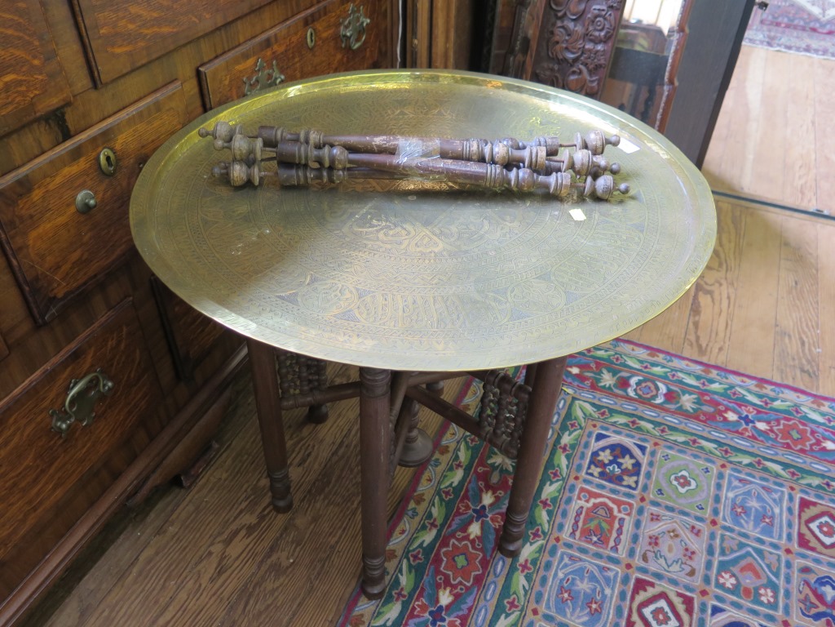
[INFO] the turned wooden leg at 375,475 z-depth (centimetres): 116.6
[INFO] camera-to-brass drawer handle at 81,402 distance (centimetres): 120.3
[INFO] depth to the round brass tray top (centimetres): 110.1
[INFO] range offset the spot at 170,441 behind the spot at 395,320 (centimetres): 39.0
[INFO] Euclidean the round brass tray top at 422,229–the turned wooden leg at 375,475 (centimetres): 28.7
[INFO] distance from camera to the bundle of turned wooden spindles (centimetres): 112.9
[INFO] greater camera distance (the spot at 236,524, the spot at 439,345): spot at 236,524
